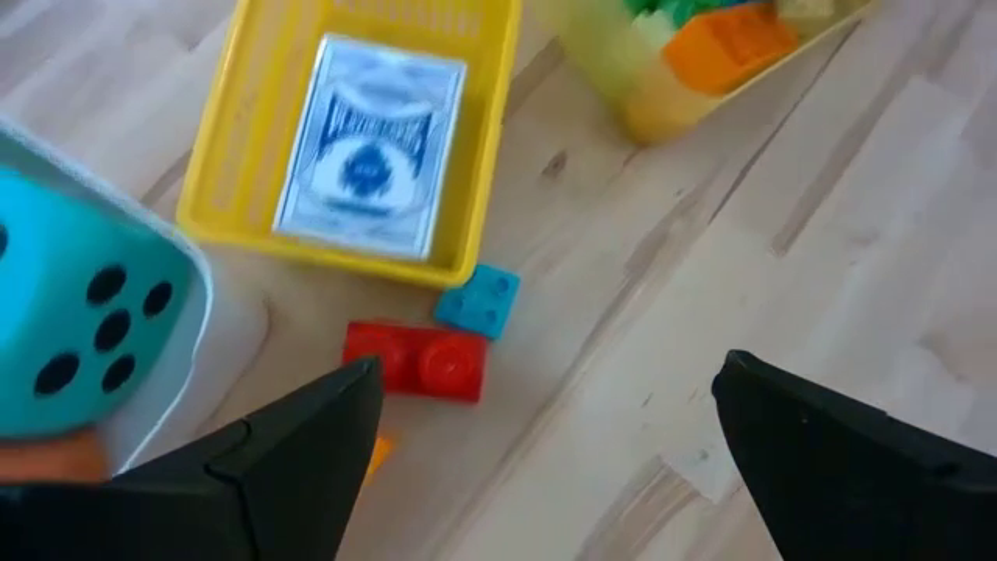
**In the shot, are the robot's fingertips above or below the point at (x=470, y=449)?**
Above

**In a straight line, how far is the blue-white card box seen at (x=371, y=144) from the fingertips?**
149mm

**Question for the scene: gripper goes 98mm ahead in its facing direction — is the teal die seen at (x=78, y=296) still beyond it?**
No

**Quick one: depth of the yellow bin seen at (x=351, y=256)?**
194mm

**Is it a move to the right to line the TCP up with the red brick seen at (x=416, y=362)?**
No

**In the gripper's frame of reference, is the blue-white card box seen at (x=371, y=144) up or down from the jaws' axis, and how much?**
Up: 38mm

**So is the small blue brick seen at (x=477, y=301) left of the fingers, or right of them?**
Left

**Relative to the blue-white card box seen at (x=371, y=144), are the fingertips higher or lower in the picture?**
Lower

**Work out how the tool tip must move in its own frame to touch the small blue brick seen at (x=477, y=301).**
Left: 22mm, down: 31mm, forward: 118mm

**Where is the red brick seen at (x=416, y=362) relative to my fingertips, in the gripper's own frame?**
Left: 47mm, down: 47mm, forward: 91mm

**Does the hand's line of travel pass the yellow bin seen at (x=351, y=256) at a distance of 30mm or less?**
No

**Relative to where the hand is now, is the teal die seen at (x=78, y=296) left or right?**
Left

